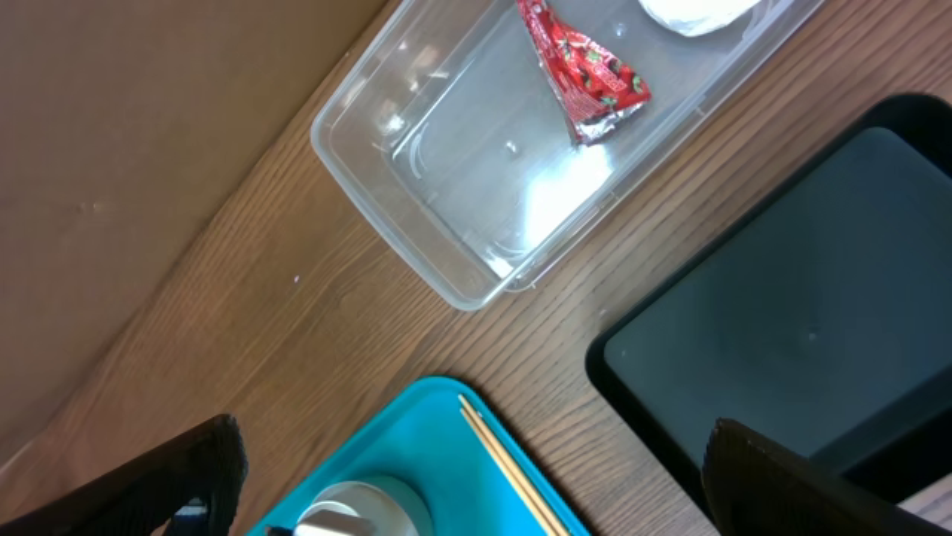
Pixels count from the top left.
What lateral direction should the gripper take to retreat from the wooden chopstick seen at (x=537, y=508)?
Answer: Left.
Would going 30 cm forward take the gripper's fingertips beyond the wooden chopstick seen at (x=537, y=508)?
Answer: Yes.
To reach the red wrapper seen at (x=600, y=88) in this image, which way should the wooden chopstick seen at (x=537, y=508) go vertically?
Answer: Up.
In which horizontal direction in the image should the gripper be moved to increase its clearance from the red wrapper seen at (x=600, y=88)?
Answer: Left.
